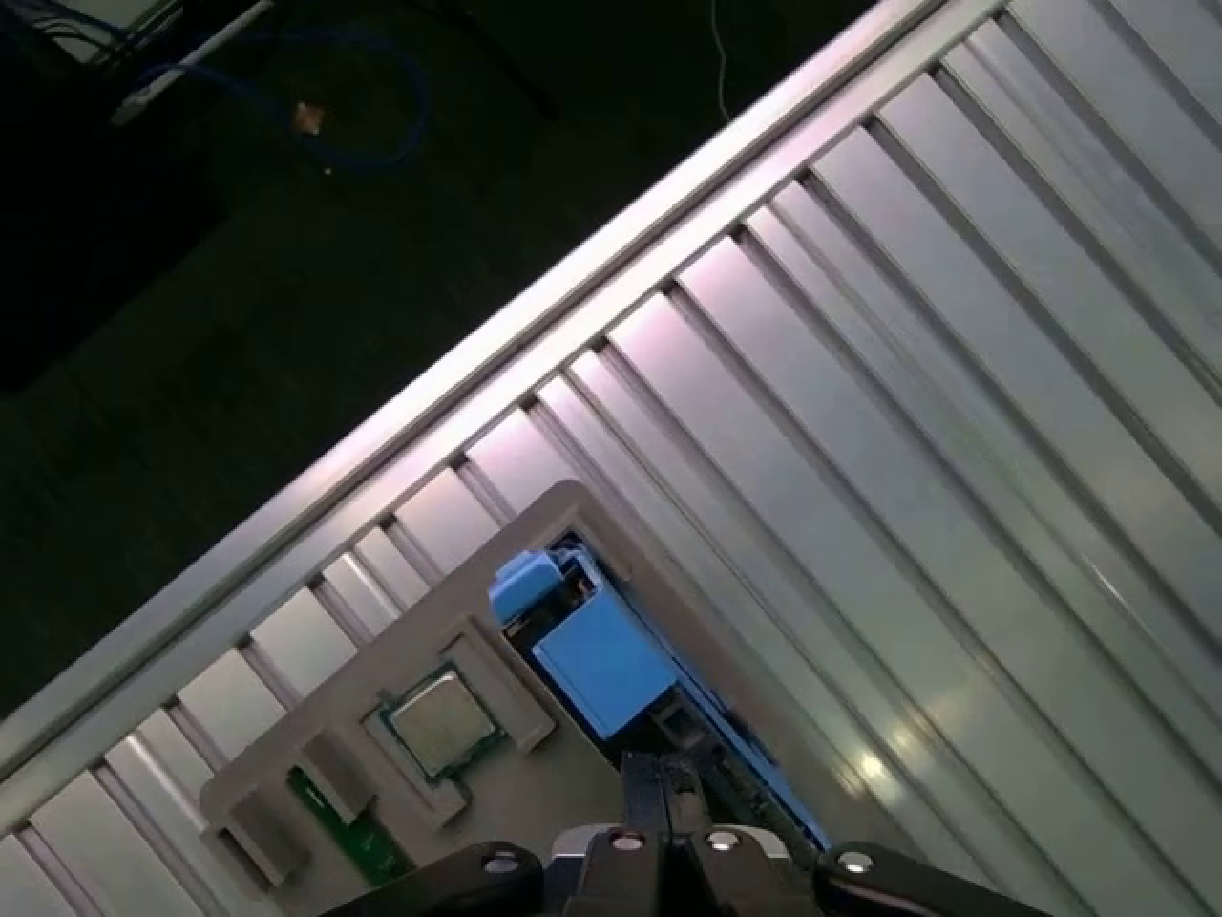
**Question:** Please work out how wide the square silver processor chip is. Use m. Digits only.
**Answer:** 0.033

